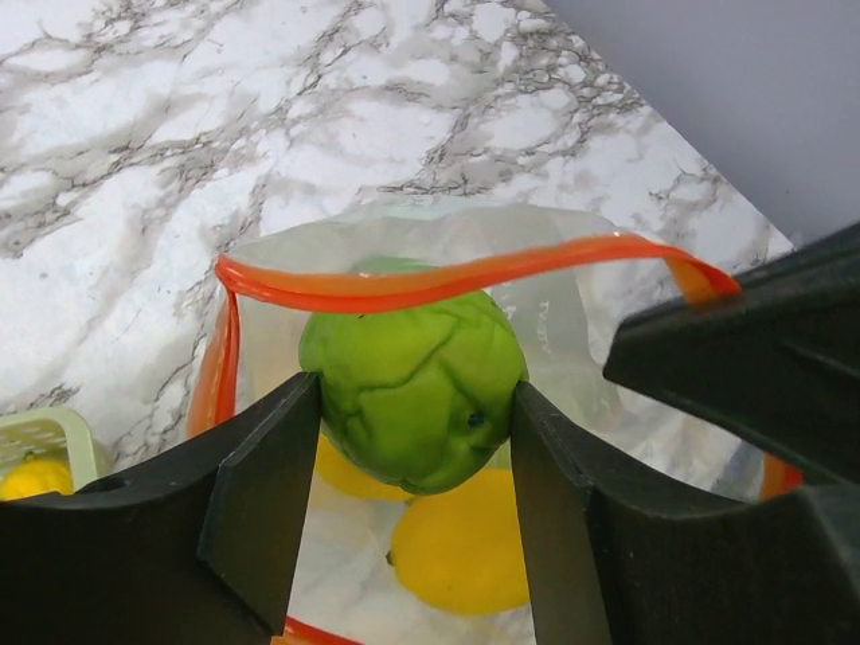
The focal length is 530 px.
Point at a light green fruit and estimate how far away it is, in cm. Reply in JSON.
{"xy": [419, 382], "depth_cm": 12.9}
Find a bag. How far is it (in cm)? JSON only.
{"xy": [282, 282], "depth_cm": 13.6}
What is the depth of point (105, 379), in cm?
33.6
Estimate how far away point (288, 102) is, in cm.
43.3
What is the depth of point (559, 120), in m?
0.50
